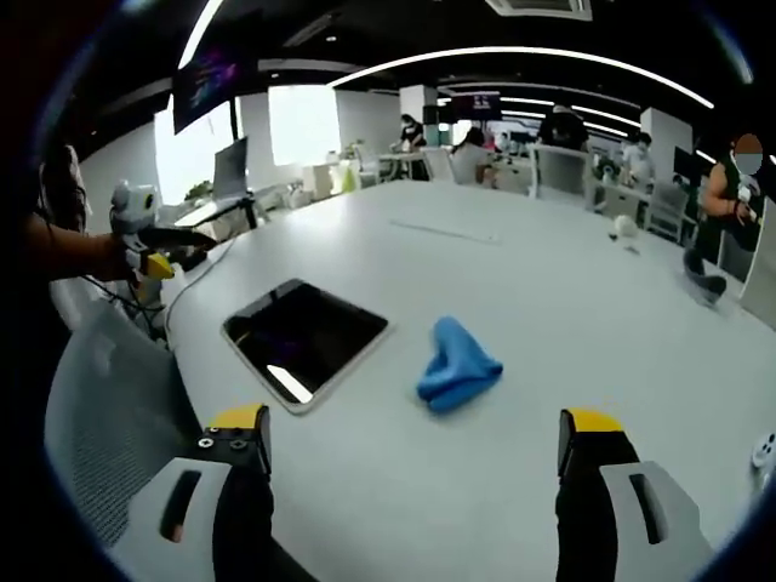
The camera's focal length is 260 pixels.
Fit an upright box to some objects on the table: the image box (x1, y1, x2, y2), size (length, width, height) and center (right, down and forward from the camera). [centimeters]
1. blue cloth: [417, 316, 503, 412], [9.1, 8.5, 3.2], [5.5, 7.0, 23.8] cm

